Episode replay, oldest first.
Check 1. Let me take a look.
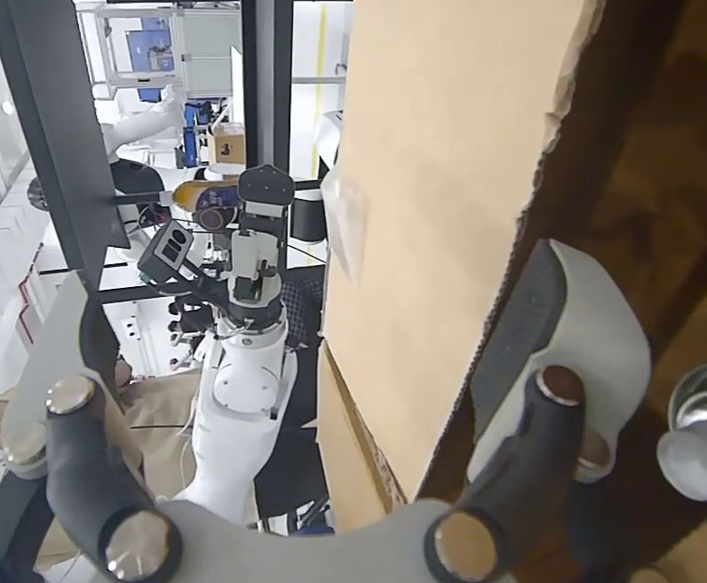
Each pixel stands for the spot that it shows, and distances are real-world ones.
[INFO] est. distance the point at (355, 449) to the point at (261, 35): 25.8in
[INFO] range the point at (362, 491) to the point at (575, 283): 7.6in
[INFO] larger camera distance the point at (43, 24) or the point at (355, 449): the point at (43, 24)
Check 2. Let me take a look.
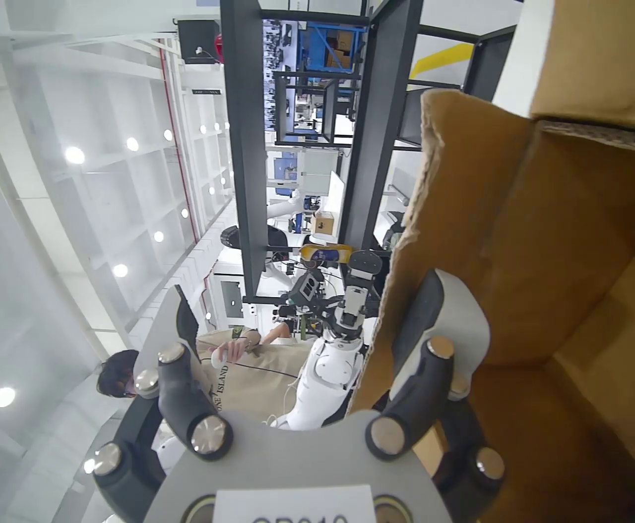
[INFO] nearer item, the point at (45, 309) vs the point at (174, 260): the point at (45, 309)
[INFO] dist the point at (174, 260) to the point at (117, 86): 131.6in
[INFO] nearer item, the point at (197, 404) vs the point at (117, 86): the point at (197, 404)
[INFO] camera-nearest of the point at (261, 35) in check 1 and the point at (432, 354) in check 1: the point at (432, 354) in check 1
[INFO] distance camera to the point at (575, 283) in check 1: 3.3in
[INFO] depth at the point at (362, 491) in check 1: 9.5in
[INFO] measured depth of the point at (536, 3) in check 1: 3.1in
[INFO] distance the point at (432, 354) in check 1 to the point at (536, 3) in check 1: 4.4in
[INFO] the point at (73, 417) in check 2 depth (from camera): 134.6in
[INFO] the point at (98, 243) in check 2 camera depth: 145.6in
